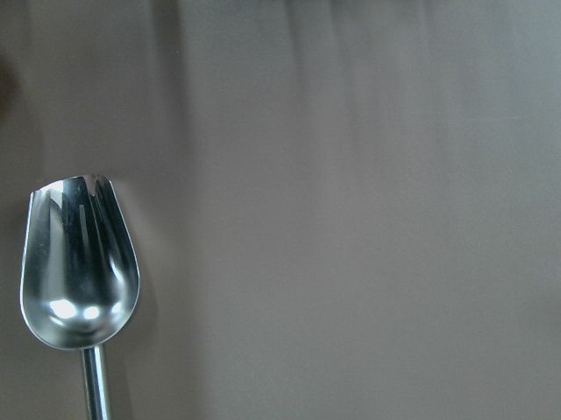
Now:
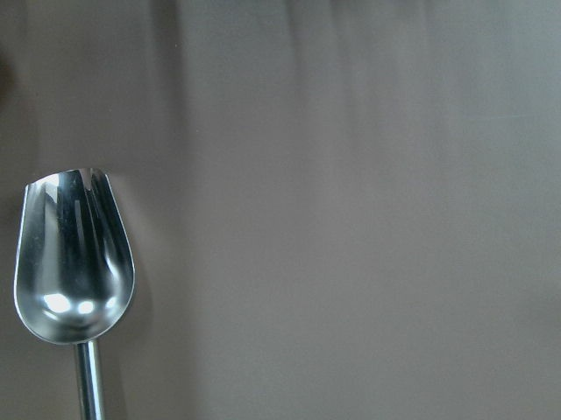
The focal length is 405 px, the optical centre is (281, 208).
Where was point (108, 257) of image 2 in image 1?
[113, 262]
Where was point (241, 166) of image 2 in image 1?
[244, 170]
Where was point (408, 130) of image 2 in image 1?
[409, 133]
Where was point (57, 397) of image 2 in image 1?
[64, 402]
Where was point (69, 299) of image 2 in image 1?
[75, 305]
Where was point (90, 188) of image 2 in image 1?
[94, 194]
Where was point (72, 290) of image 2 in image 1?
[77, 295]
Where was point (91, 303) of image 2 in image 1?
[97, 308]
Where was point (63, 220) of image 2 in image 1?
[68, 226]
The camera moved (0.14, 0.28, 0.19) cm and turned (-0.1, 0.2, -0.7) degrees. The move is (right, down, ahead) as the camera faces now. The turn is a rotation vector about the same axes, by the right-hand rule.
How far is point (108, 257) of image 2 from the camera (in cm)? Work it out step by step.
In image 1: (113, 262)
Lens distortion: small
With the camera's turn undone = (113, 262) rotated by (0.1, -0.2, 0.7) degrees = (111, 259)
Disparity in x = 111 - 108 = 3 px, too small to triangulate
Depth by eye ~ 34.5 cm
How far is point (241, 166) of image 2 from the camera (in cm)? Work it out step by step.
In image 1: (244, 170)
Lens distortion: small
With the camera's turn undone = (244, 170) rotated by (0.1, -0.2, 0.7) degrees = (243, 169)
Disparity in y = 169 - 166 = 3 px, too small to triangulate
Depth by eye ~ 37.4 cm
